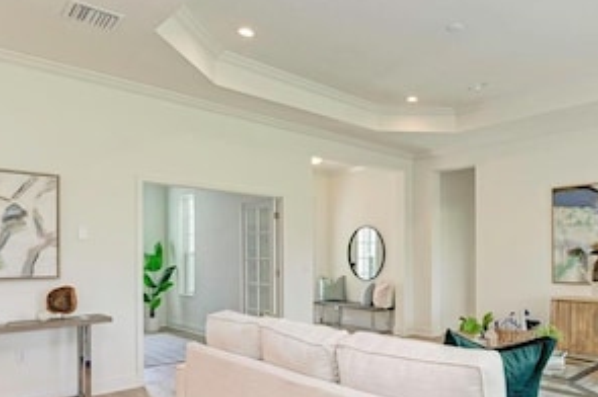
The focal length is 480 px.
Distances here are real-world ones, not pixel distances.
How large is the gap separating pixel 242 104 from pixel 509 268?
3620mm

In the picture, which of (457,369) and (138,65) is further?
(138,65)

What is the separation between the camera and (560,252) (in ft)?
16.4

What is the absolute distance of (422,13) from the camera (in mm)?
3578

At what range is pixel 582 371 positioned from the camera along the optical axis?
317 cm

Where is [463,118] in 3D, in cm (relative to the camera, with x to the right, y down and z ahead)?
(203, -98, 567)

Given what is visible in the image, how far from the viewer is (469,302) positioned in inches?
270

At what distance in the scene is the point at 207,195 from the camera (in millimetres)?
8001

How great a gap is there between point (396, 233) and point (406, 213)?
0.37 m

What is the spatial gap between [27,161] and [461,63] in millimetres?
3650

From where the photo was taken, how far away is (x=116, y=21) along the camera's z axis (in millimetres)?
3775

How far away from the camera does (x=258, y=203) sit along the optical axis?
6.57 metres

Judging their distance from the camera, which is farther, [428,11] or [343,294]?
[343,294]

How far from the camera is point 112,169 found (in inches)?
194

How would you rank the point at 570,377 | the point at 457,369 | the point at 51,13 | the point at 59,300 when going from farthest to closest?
1. the point at 59,300
2. the point at 51,13
3. the point at 570,377
4. the point at 457,369

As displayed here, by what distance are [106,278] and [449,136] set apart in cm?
402

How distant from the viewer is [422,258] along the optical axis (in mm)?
6942

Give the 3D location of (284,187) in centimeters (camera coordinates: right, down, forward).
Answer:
(-6, -10, 592)

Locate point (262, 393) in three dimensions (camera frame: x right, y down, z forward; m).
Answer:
(-0.14, 0.89, 2.22)

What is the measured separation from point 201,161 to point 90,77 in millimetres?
1102

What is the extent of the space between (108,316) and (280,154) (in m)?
2.46

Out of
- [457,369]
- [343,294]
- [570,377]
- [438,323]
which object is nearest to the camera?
[457,369]

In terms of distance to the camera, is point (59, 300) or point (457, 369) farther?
point (59, 300)
